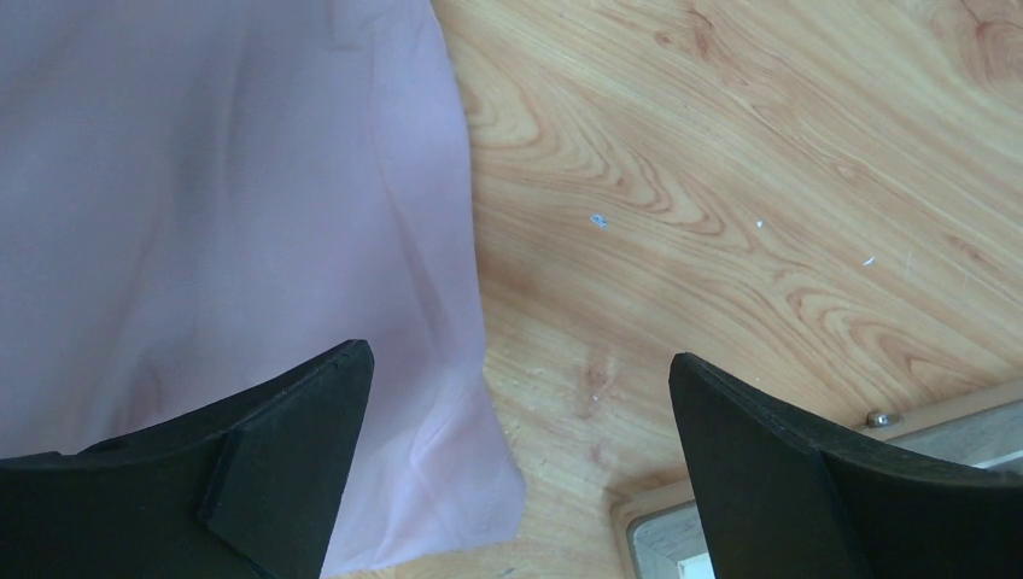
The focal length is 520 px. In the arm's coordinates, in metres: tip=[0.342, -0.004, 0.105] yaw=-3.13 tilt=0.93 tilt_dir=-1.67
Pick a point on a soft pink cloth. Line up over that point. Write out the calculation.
Soft pink cloth: at (235, 208)
Spot straight below the gripper: (491, 343)
Error right in the picture ≈ -0.087 m
Error up in the picture ≈ 0.044 m
Picture right, in the arm's axes = (cos(yaw), sin(yaw)) = (cos(-3.13), sin(-3.13)) = (-1.000, -0.012)
Picture up, in the arm's axes = (-sin(yaw), cos(yaw)) = (0.012, -1.000)
Move = error right × picture right + error up × picture up = -0.087 × (-1.000, -0.012) + 0.044 × (0.012, -1.000) = (0.088, -0.043) m
Goal = tip + move = (0.342, -0.004) + (0.088, -0.043) = (0.430, -0.047) m
Length of the move = √(0.088² + (-0.043)²) = 0.098 m
Lined up before the move (within 0.02 m)? 0.098 ≥ 0.02, so no
